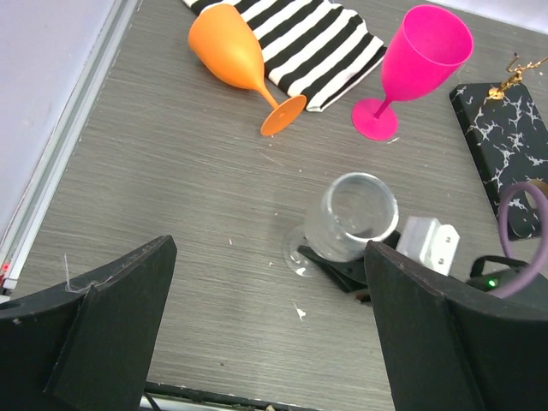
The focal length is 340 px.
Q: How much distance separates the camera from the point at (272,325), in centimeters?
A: In camera coordinates, the point at (272,325) has a depth of 39.3 centimeters.
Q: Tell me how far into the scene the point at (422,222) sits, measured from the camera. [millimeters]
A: The point at (422,222) is at a depth of 273 millimeters.
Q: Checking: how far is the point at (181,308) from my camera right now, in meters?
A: From the lens, the point at (181,308) is about 0.383 meters away.
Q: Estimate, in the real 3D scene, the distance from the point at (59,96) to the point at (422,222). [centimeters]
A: A string stretched from the point at (59,96) to the point at (422,222) would measure 47.7 centimeters.
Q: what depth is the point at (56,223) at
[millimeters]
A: The point at (56,223) appears at a camera distance of 393 millimeters.
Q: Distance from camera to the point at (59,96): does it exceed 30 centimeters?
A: yes
